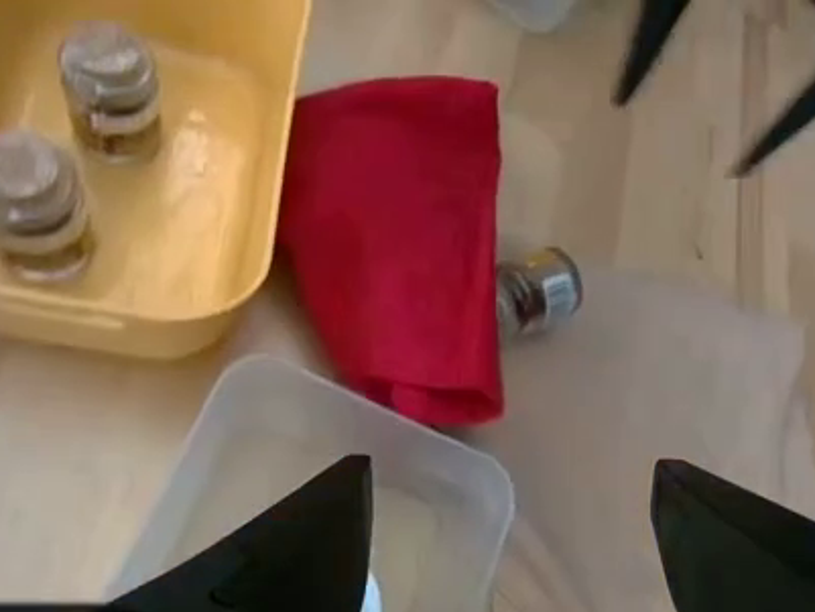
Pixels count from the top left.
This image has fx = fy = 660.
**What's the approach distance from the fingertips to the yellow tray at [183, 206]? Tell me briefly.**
Still 10 inches.

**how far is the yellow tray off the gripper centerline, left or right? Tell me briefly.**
5 inches left to line up with the yellow tray.

